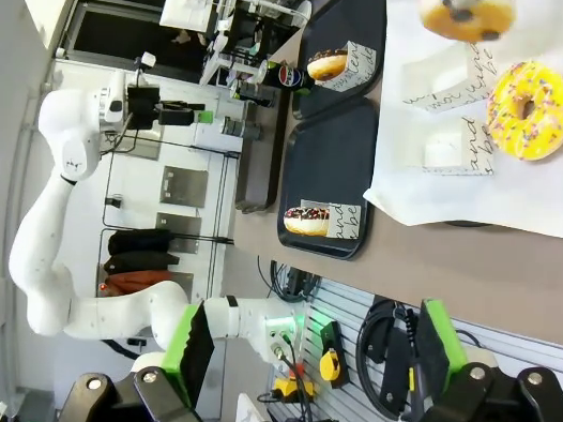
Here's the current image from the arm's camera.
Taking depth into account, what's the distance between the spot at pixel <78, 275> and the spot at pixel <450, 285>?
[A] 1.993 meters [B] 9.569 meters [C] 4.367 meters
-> C
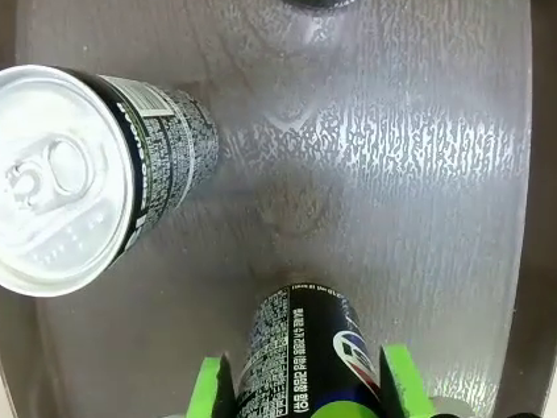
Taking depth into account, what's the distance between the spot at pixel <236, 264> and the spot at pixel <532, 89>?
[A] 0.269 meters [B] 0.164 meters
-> B
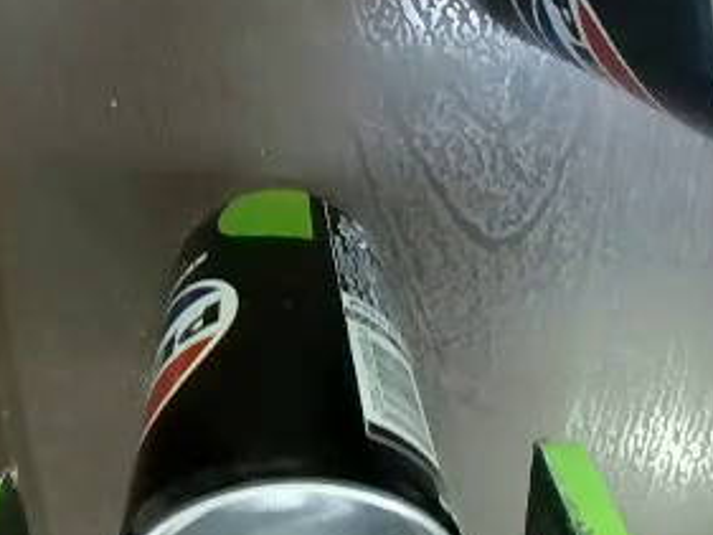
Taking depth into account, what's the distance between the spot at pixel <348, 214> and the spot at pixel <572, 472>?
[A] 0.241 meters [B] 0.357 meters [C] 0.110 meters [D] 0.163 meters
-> C
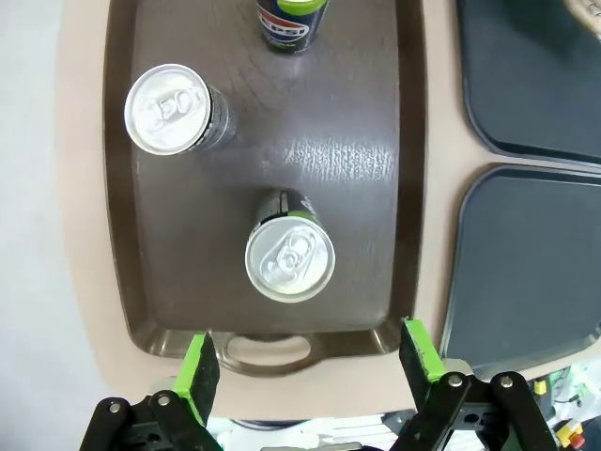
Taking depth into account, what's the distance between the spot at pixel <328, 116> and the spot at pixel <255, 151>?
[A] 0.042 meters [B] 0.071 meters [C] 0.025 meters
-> B
